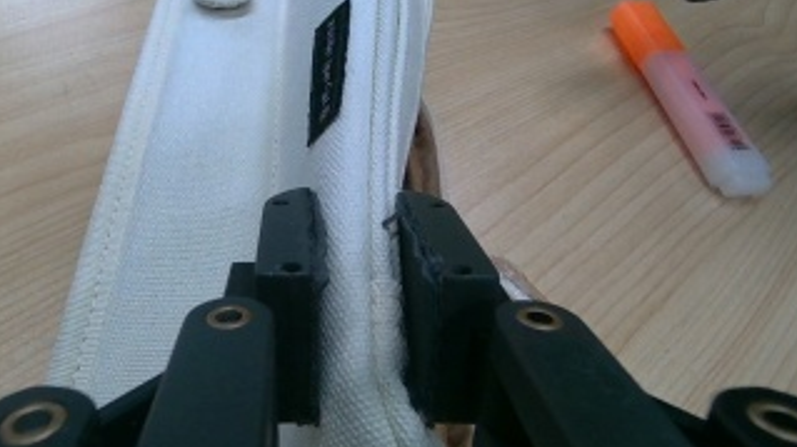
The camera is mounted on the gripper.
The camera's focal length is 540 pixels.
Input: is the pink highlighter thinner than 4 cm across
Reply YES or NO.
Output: YES
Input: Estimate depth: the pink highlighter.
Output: 23.7 cm
